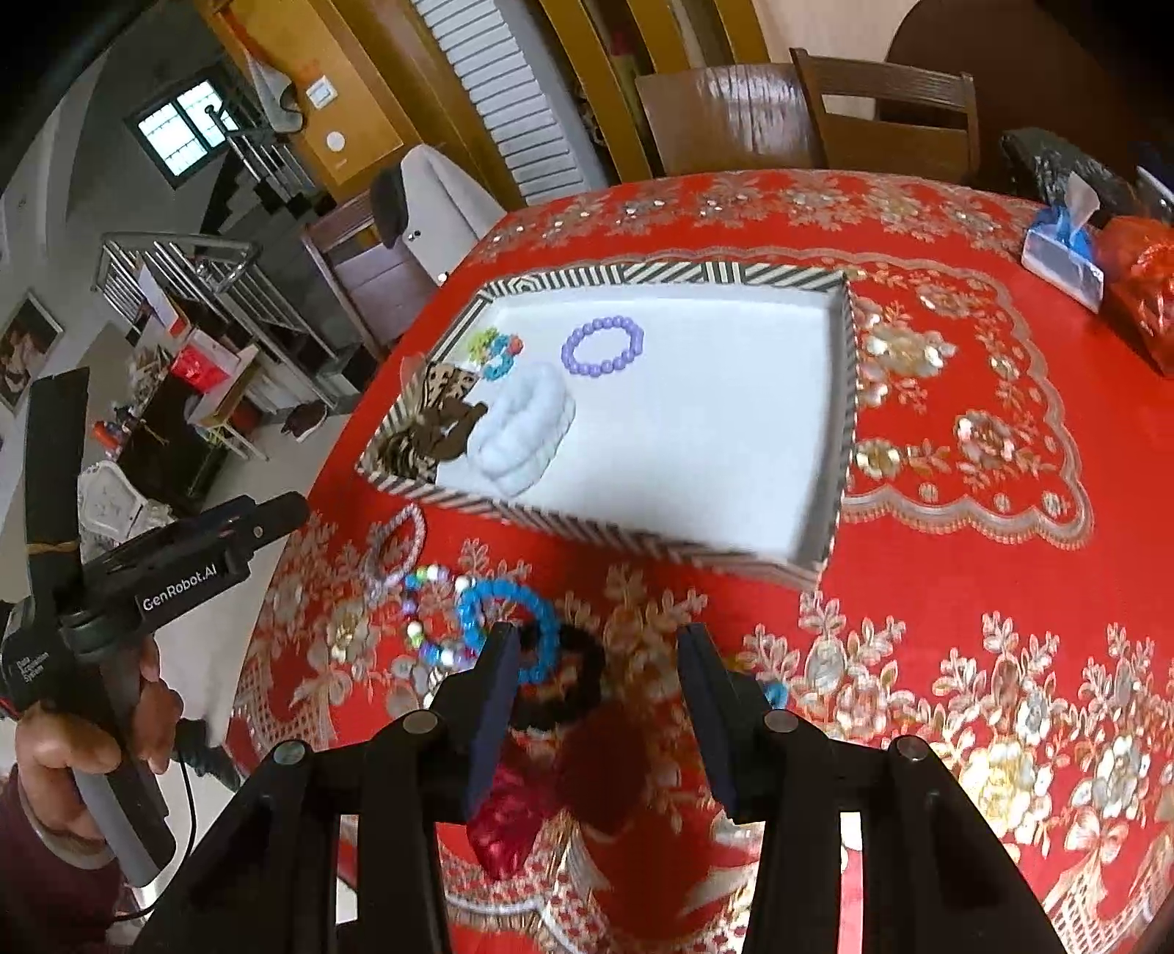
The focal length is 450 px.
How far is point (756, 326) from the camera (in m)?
0.294
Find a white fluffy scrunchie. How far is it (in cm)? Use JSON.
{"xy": [515, 439], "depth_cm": 26.1}
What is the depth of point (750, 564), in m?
0.192
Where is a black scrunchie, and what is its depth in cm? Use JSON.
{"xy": [532, 713], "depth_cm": 21.3}
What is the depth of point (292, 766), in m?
0.061
